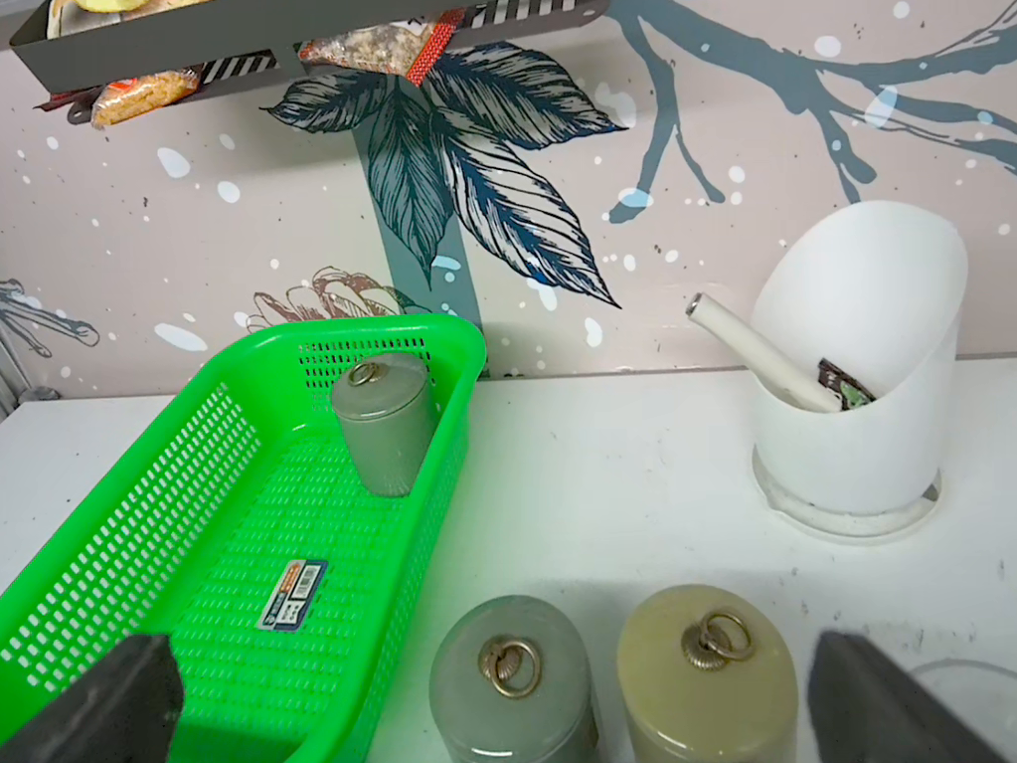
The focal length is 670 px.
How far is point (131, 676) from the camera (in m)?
0.086
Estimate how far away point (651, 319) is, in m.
0.647
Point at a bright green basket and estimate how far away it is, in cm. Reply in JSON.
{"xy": [235, 492], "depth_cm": 58.7}
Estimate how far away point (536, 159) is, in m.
0.610
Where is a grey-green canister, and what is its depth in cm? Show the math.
Position in the image: (513, 695)
Edge pixels: (443, 738), (596, 710)
Size in pixels = √((596 − 443)² + (738 − 710)²) = 156 px
Actual size ≈ 7.1 cm
Depth = focal length × actual size ÷ size in pixels = 670 × 7.1 ÷ 156 = 30.5 cm
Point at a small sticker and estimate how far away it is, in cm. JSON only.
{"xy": [294, 592], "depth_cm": 49.5}
